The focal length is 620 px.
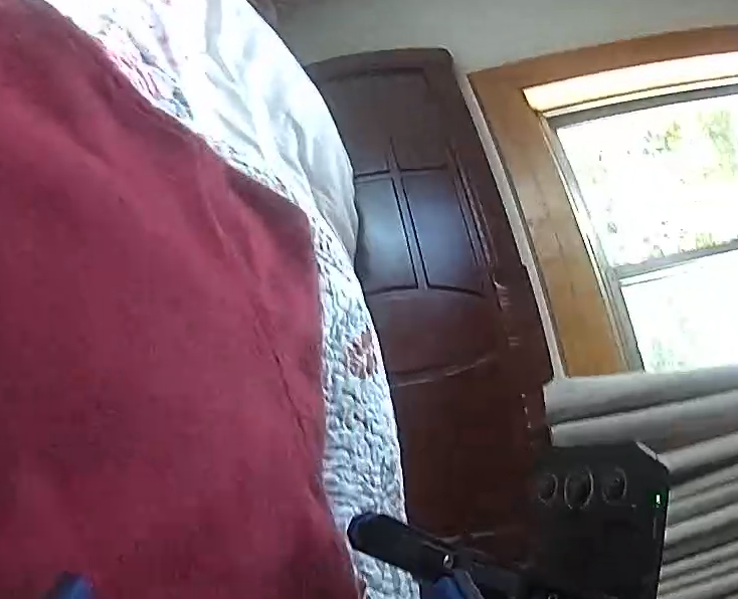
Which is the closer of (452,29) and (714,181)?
(714,181)

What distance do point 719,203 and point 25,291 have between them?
5.926ft

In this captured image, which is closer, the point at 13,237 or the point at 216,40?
the point at 13,237

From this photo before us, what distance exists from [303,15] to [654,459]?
215.6 cm

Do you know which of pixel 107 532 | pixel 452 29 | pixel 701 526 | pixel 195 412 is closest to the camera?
pixel 107 532

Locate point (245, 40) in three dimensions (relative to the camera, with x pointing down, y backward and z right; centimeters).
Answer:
(-54.3, -118.5, -22.9)

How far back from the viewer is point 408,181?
1.548 m

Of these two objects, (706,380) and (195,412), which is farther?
(706,380)

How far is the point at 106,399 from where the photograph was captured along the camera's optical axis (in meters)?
0.168

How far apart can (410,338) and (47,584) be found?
1.243 m

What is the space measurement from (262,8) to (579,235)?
1.211 meters

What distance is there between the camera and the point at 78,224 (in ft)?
0.587

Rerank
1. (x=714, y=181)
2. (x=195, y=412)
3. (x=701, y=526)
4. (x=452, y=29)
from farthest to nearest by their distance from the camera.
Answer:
1. (x=452, y=29)
2. (x=714, y=181)
3. (x=701, y=526)
4. (x=195, y=412)

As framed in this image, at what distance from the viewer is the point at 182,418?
0.641 feet

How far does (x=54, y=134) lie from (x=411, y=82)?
5.406 feet

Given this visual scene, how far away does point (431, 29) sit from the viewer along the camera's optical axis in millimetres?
1890

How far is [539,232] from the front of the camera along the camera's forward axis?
1528 millimetres

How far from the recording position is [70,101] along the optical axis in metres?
0.205

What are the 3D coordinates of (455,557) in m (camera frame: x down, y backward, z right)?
(0.109, -0.249, 0.040)

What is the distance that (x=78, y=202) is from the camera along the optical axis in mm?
182

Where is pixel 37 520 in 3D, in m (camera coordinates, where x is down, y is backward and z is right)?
(0.054, -0.133, -0.083)

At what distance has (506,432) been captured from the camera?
127.0 centimetres

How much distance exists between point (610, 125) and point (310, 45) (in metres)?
1.009
